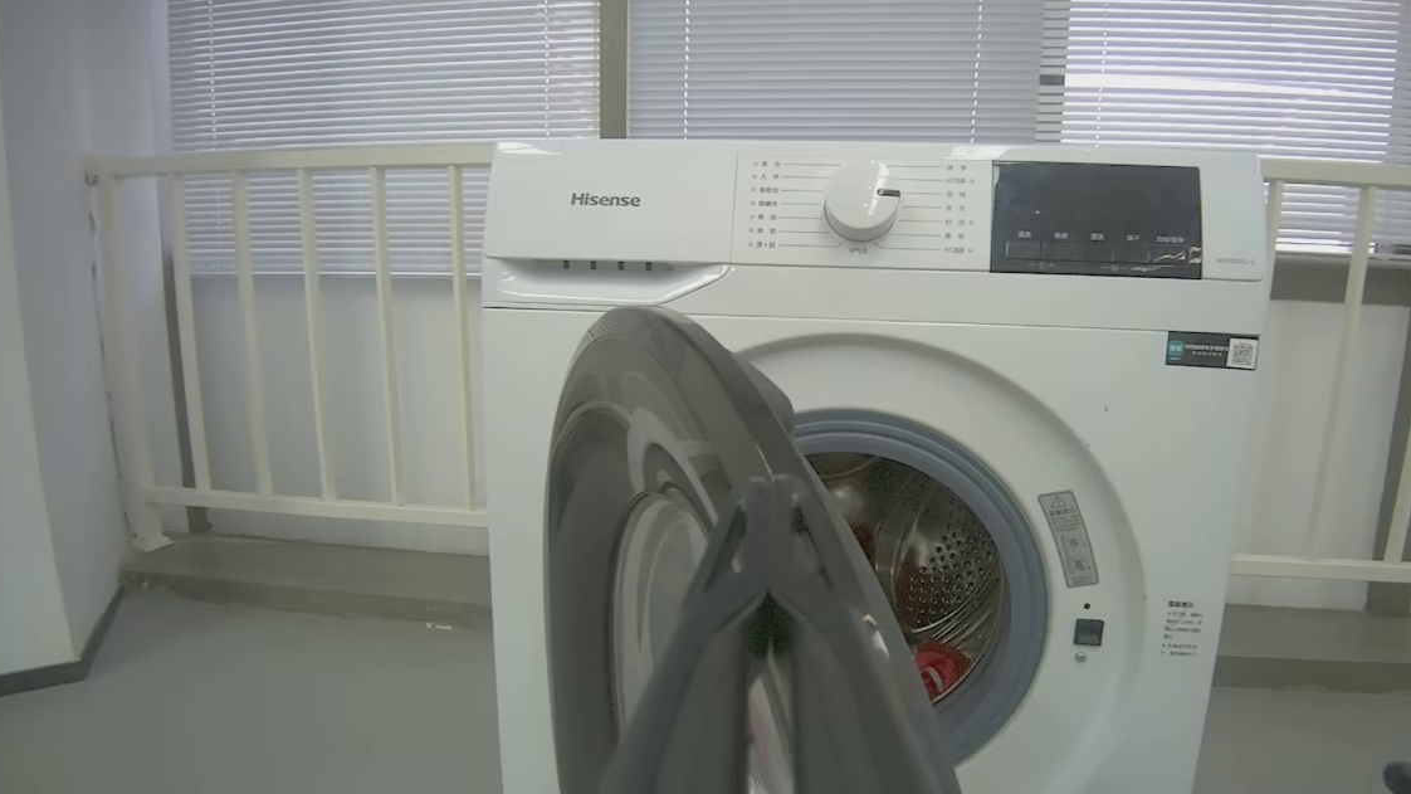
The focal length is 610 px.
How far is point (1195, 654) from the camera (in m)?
0.463
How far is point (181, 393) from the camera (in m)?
1.281
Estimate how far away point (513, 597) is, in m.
0.500
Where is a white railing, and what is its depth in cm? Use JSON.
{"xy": [394, 160], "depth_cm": 110.6}
